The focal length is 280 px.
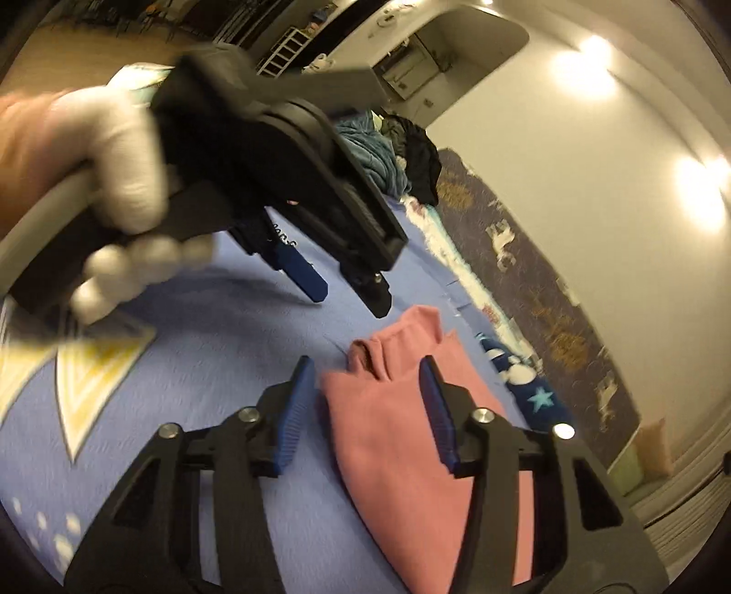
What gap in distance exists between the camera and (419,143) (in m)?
1.207

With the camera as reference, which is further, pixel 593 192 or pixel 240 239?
pixel 593 192

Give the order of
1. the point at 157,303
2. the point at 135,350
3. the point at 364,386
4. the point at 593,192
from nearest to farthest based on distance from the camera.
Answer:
the point at 135,350
the point at 157,303
the point at 364,386
the point at 593,192

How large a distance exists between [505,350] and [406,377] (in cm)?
50.6

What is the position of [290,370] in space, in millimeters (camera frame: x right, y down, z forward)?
(-44, 47, 155)

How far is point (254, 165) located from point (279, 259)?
9.9 centimetres

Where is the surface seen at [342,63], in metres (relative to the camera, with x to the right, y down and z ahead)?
(-0.262, -2.521, 2.375)

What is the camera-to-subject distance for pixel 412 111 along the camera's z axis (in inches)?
129.21

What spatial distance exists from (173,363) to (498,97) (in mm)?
2207

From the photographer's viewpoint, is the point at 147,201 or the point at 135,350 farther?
the point at 135,350

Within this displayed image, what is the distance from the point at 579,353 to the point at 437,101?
349.0cm

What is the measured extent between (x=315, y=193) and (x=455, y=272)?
92.8 cm

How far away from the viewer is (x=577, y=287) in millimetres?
1160

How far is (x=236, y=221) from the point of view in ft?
0.375

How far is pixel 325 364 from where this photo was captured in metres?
0.178

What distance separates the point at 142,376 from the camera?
8.8 centimetres

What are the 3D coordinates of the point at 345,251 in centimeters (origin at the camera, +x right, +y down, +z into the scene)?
(-1.0, -1.9, 13.3)

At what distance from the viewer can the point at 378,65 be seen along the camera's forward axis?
285.1 cm

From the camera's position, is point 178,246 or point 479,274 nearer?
point 178,246

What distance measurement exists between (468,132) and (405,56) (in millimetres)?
2528

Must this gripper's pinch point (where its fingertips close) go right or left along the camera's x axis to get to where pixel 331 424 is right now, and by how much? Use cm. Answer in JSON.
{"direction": "left", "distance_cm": 2.1}

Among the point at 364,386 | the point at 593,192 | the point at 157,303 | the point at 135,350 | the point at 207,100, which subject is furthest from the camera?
the point at 593,192

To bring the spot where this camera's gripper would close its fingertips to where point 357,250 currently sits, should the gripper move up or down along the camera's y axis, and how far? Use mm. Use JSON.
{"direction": "up", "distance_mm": 55}

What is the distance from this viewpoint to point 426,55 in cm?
284.0

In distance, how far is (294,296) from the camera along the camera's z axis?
0.711 ft

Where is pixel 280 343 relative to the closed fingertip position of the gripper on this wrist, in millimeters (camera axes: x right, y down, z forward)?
(-54, -3, 37)

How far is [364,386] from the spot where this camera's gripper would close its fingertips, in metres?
0.042
